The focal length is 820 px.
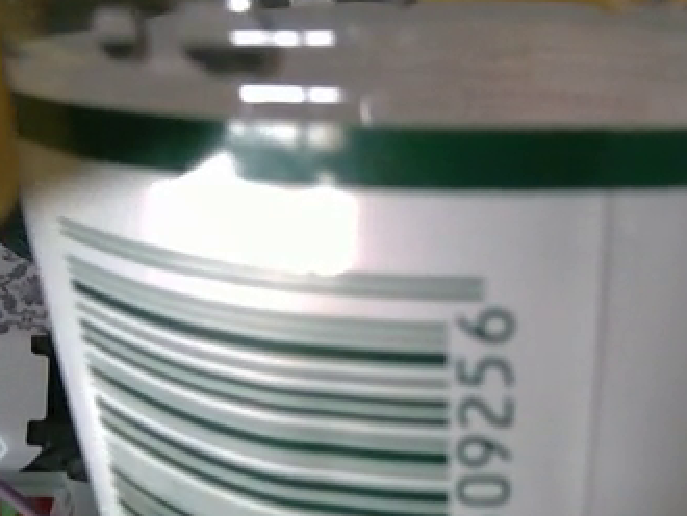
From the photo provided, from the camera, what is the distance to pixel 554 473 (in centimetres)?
4.8

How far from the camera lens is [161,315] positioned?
0.175 ft

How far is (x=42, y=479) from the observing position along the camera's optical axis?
46.2 centimetres

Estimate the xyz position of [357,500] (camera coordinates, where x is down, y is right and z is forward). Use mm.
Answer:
(15, 1, 50)

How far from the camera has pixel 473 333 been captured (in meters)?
0.047

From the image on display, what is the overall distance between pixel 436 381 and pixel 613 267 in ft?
0.040

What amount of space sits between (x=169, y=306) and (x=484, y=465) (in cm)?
2.2

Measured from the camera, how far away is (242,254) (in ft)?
0.162

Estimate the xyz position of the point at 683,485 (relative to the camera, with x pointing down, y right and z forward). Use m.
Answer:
(0.014, 0.021, 0.048)

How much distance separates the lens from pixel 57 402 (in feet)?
1.462

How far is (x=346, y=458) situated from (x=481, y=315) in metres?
0.012

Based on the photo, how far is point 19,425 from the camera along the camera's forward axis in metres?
0.431

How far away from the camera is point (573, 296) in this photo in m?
0.046

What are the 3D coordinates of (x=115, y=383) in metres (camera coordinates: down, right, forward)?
(0.009, -0.015, 0.058)

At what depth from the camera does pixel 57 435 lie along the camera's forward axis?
1.440ft
